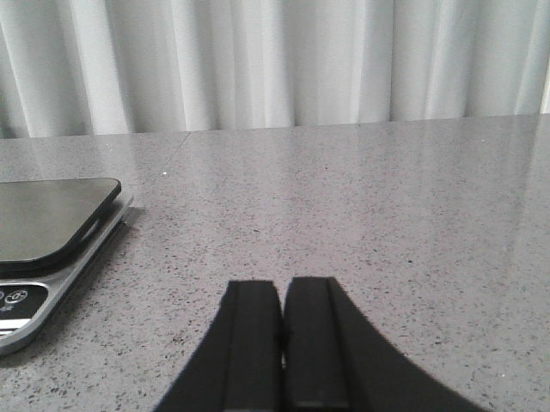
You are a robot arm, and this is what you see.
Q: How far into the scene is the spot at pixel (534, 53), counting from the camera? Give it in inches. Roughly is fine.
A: 26 inches
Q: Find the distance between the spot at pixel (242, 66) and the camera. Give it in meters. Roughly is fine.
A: 0.68 meters
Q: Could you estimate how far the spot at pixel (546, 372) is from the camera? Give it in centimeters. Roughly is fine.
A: 21 centimeters
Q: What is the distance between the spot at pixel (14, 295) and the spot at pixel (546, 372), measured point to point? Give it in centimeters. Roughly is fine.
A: 29 centimeters
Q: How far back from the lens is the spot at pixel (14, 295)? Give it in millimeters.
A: 256 millimeters
